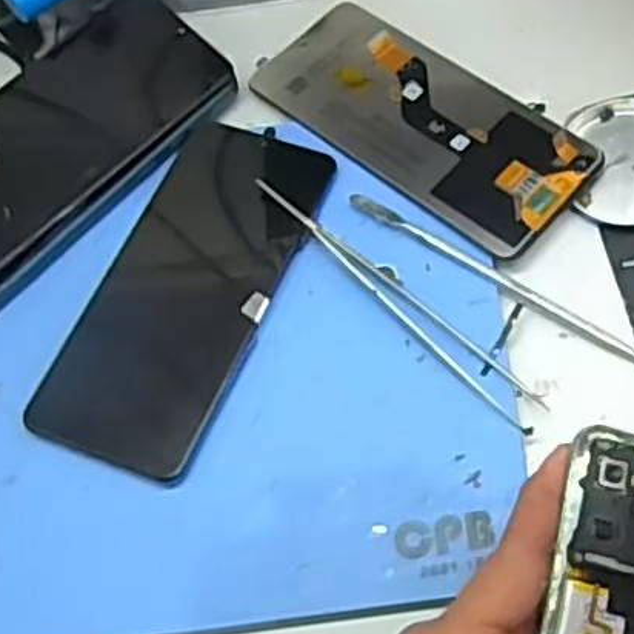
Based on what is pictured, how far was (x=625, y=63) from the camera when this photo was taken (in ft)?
1.408

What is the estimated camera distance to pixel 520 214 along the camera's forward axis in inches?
15.24

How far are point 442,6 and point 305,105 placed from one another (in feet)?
0.312

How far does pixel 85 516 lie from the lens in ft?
1.204

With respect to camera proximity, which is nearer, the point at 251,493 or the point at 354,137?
the point at 251,493

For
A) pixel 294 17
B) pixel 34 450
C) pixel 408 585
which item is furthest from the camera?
pixel 294 17

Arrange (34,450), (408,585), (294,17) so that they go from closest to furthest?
(408,585), (34,450), (294,17)

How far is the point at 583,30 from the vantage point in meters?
0.446

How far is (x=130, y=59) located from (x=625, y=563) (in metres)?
0.352

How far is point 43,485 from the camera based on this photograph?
379 millimetres

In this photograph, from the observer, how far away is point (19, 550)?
367mm

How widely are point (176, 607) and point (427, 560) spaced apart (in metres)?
0.090

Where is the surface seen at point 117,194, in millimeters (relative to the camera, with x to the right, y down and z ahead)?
(-88, -56, 426)

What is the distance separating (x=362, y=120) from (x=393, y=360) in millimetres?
121

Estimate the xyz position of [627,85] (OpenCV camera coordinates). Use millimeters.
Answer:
(149, -111, 421)

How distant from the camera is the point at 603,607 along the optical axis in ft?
0.974

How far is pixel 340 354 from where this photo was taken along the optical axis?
380 mm

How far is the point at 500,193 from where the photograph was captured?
394 millimetres

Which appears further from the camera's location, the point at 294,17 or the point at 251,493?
the point at 294,17

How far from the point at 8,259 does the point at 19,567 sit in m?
0.133

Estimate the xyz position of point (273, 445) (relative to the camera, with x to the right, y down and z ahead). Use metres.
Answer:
(-0.016, 0.050, 0.369)

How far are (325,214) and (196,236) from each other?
0.888ft
